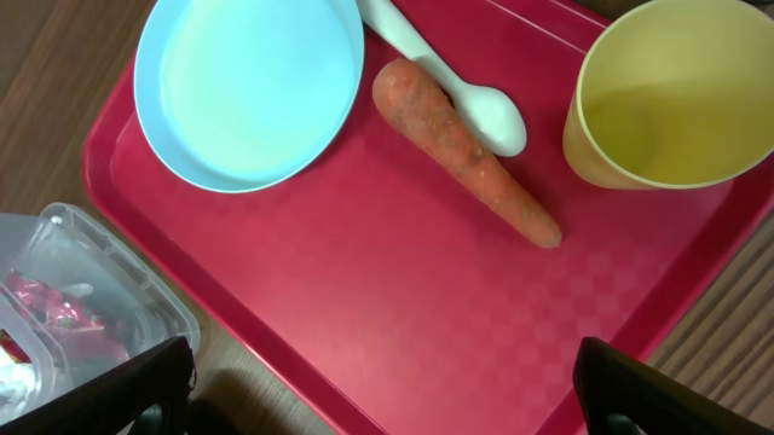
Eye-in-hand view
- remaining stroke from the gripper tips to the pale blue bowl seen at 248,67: 0.242m
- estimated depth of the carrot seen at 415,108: 0.226m
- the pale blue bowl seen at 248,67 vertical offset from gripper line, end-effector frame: 0.046m up
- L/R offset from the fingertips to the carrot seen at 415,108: 0.016m to the right
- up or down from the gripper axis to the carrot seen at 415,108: up
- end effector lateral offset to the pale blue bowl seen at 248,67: 0.104m to the left
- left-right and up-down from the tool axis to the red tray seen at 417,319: 0.020m to the right / 0.101m down
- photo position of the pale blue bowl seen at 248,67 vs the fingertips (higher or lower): higher
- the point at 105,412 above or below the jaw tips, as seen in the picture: below
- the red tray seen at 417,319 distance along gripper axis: 0.132m
